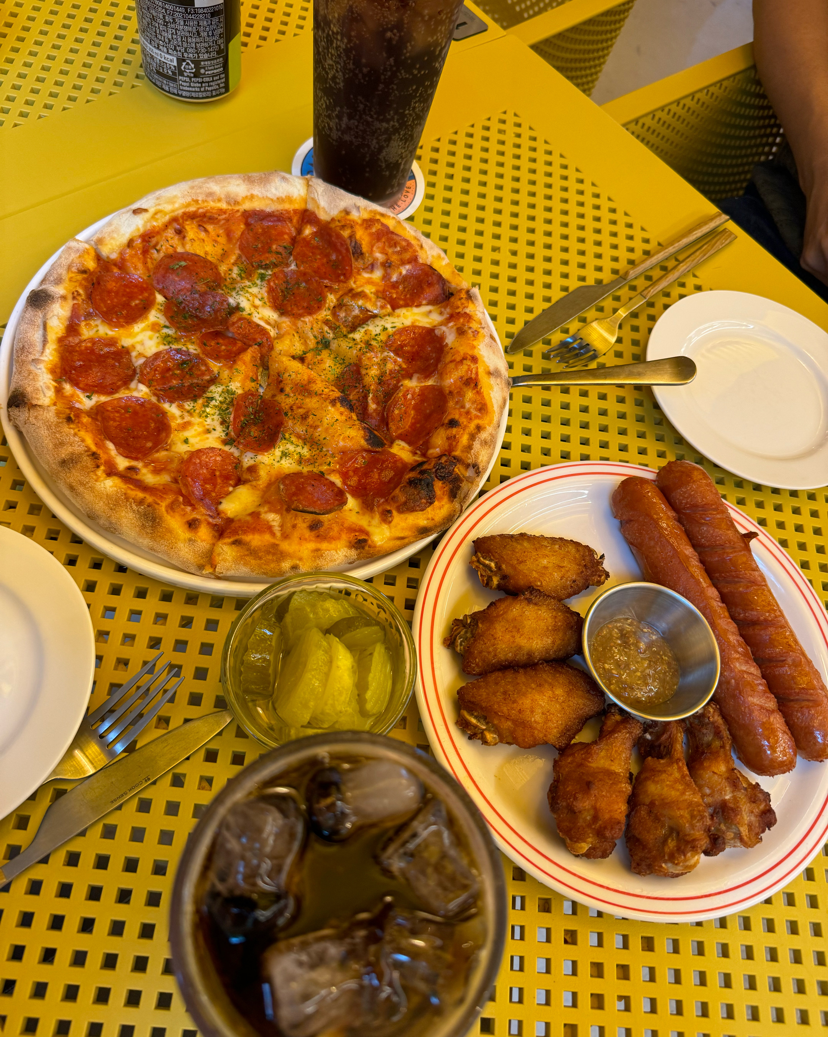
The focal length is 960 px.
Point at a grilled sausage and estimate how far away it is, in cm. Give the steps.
Location: (698, 590)
Opposite edges: (629, 478), (785, 771)
Span in the image = √((785 - 629)² + (771 - 478)²) = 332 px
Real span ≈ 18.5 cm
Depth = focal length · real span / span in the image = 960 · 18.5 / 332 = 53.5 cm
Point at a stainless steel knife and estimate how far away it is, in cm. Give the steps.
Location: (602, 291)
Opposite edges: (505, 350), (726, 215)
Span in the image = √((726 - 505)² + (350 - 215)²) = 259 px
Real span ≈ 17.9 cm
Depth = focal length · real span / span in the image = 960 · 17.9 / 259 = 66.3 cm
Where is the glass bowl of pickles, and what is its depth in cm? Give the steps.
Location: (317, 660)
Opposite edges: (222, 674), (413, 645)
Span in the image = √((413 - 222)² + (674 - 645)²) = 193 px
Real span ≈ 9.2 cm
Depth = focal length · real span / span in the image = 960 · 9.2 / 193 = 45.8 cm
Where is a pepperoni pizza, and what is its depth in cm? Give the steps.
Location: (261, 376)
Opposite edges: (17, 351), (506, 401)
Span in the image = √((506 - 17)² + (401 - 351)²) = 492 px
Real span ≈ 29.3 cm
Depth = focal length · real span / span in the image = 960 · 29.3 / 492 = 57.2 cm
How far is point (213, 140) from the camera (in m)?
0.683
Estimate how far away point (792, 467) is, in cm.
62.0
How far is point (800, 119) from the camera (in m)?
0.780
